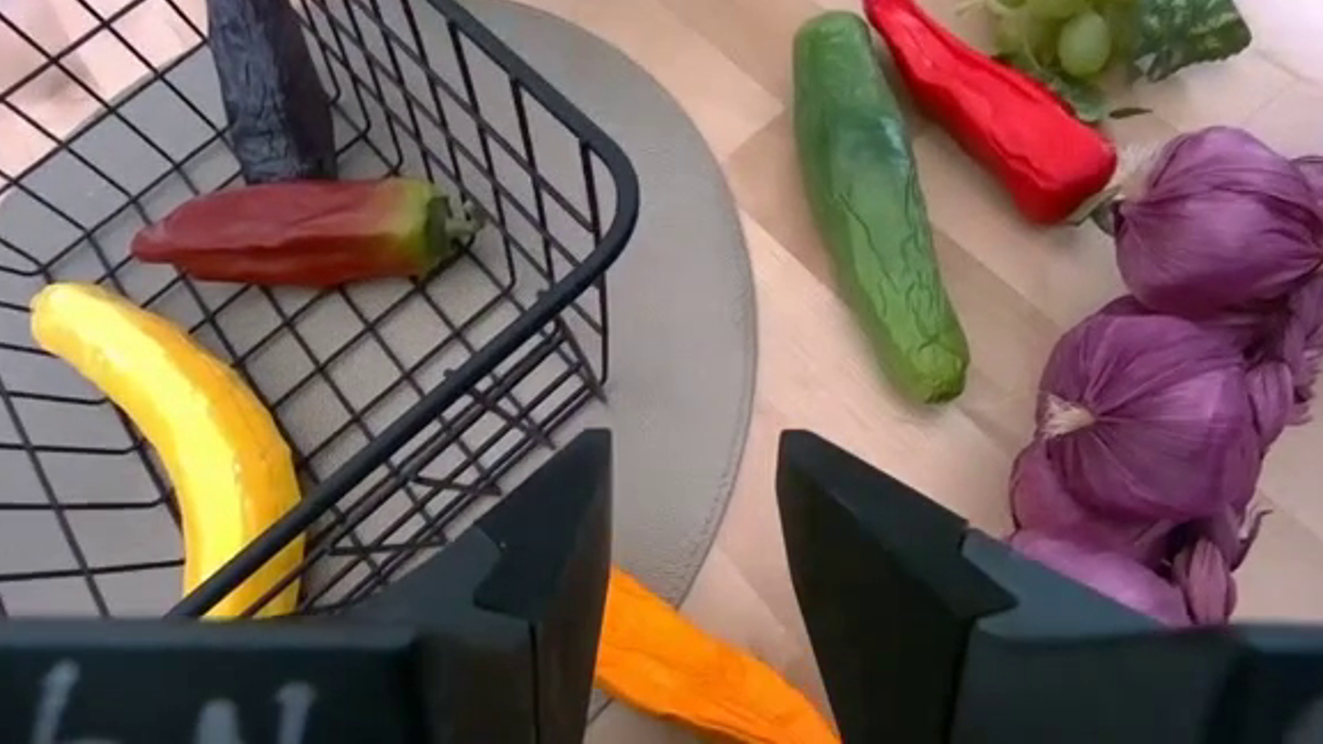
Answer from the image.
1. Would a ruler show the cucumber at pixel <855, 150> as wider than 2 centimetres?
yes
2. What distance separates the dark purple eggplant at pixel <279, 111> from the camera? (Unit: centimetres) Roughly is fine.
29 centimetres
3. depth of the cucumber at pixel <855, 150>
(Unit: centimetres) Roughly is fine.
26 centimetres
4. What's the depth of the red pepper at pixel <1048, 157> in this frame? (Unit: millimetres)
255 millimetres
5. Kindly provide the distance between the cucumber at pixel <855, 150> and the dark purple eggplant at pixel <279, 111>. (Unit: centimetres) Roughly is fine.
22 centimetres
